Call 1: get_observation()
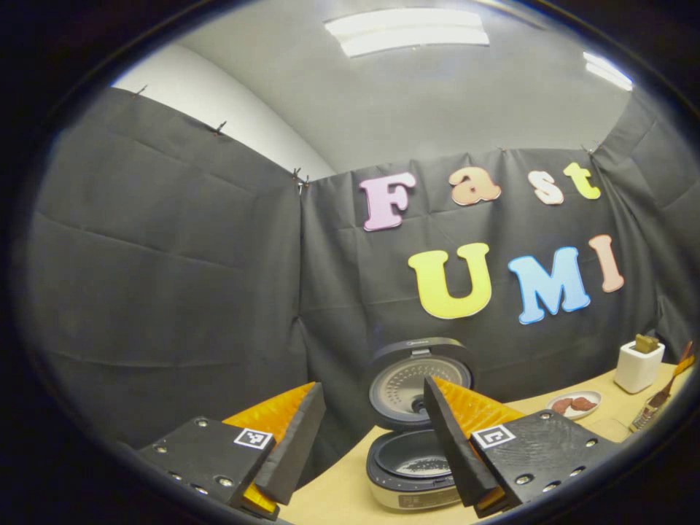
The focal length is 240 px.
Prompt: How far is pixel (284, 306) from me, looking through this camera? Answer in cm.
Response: The depth is 104.4 cm.

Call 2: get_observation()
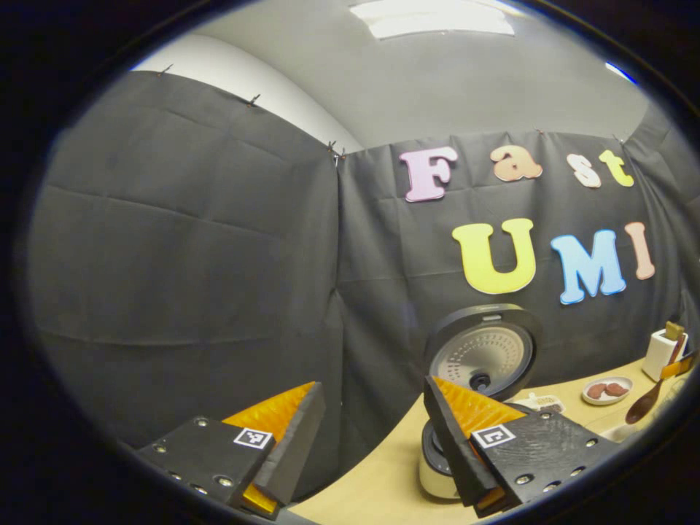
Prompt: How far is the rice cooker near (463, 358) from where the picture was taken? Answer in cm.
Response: The camera is 37.1 cm from the rice cooker near (463, 358).

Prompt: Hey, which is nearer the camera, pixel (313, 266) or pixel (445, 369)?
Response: Closer: pixel (445, 369)

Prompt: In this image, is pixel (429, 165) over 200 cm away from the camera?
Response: no

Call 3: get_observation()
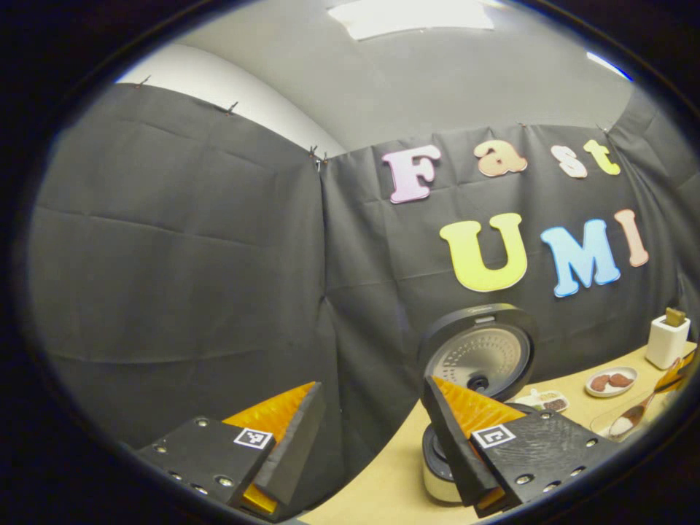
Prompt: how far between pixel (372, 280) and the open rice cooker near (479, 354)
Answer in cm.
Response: Somewhere around 68.0 cm.

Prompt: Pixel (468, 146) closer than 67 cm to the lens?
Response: no

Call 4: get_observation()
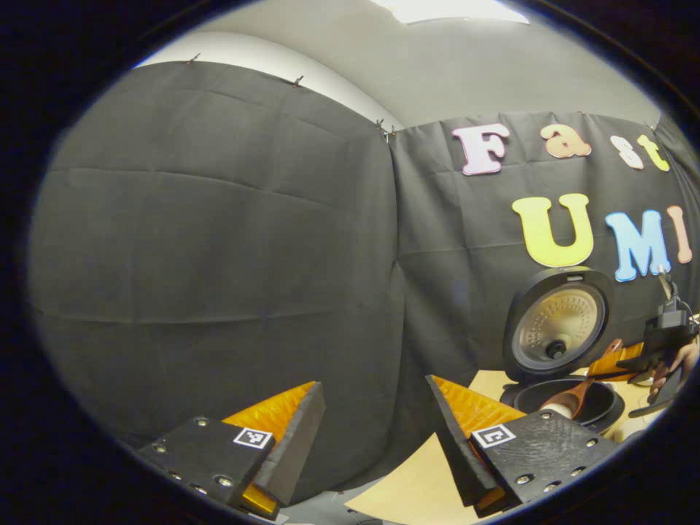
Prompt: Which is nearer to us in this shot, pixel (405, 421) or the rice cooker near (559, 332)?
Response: The rice cooker near (559, 332) is nearer.

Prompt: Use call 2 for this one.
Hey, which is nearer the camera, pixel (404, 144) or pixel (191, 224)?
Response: Pixel (191, 224) is the nearer one.

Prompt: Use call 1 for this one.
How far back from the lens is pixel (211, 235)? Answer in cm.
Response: Somewhere near 77.9 cm.

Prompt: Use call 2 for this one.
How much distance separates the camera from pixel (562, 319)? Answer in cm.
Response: 61.9 cm, roughly.

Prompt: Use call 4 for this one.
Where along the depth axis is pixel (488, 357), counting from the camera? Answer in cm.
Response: 77.3 cm.

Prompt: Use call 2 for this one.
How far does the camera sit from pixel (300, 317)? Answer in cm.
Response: It's roughly 88.1 cm from the lens.

